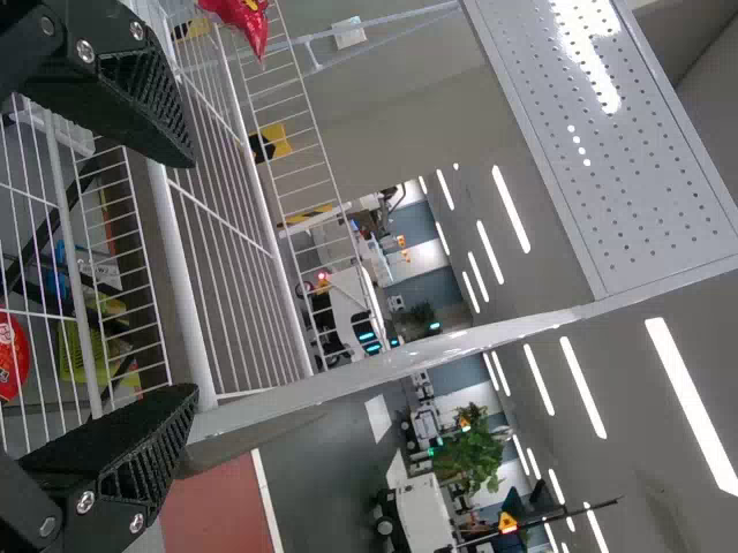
Is the surface at [367, 30] in front of the surface at [439, 514], as seen from the camera?
yes
Order the surface at [213, 323] and the surface at [611, 239] by distance to the camera: which is closest?
The surface at [213, 323], it seems.
what depth is the surface at [334, 163] at
About 7 feet.
Tell me the distance from the viewpoint to the surface at [416, 505].
It's roughly 14 feet from the lens.
